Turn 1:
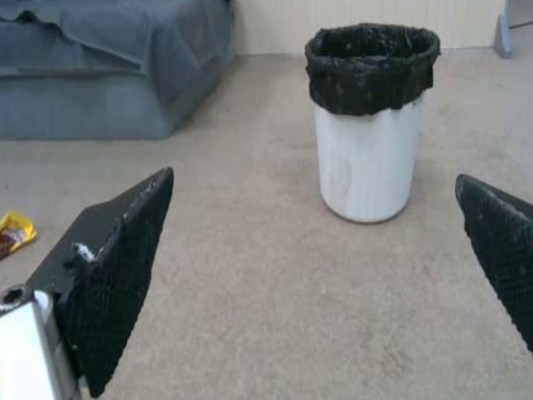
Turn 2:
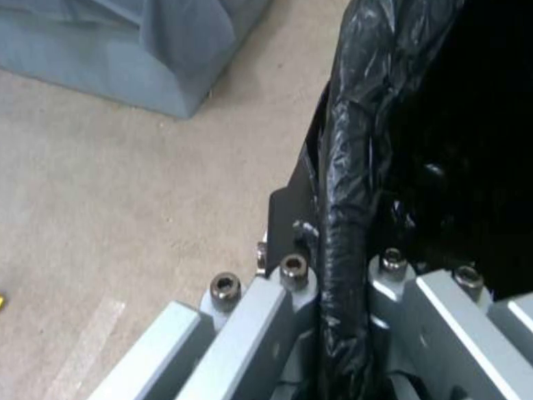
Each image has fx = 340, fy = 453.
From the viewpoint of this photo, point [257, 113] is 750 mm away.
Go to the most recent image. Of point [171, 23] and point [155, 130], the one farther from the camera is point [155, 130].
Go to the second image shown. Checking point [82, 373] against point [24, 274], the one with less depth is point [82, 373].
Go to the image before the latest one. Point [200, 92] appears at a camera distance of 1289 mm.
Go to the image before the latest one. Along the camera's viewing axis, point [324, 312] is 539 mm out.
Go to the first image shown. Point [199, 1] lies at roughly 1162 mm from the camera.
